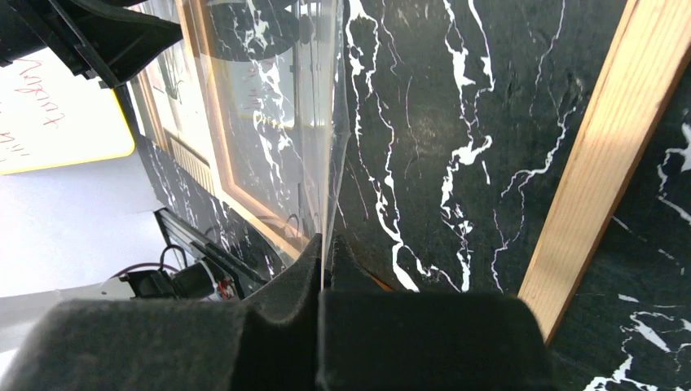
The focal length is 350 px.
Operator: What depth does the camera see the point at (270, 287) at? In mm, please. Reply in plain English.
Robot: The estimated depth of the point at (270, 287) from the camera is 88 millimetres.
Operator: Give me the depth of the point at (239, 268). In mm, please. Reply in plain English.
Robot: Along the camera's viewing axis, the point at (239, 268) is 517 millimetres out.
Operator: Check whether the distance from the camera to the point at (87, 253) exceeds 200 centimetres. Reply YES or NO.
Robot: NO
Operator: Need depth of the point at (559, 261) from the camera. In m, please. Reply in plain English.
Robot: The z-distance from the camera to the point at (559, 261) is 0.139 metres.
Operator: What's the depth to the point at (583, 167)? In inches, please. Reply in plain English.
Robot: The depth of the point at (583, 167) is 4.7 inches.
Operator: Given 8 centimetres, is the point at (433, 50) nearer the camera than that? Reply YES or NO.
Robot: NO
